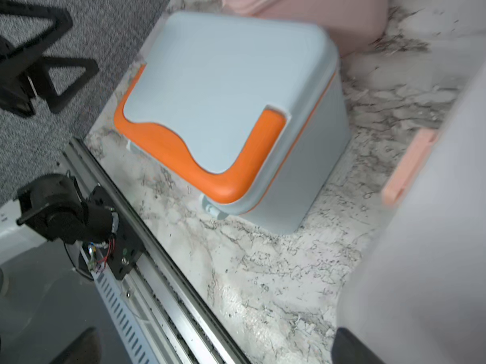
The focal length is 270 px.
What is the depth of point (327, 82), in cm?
21.8
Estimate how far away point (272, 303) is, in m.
0.32
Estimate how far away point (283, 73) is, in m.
0.21
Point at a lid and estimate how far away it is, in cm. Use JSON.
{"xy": [223, 95], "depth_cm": 23.6}
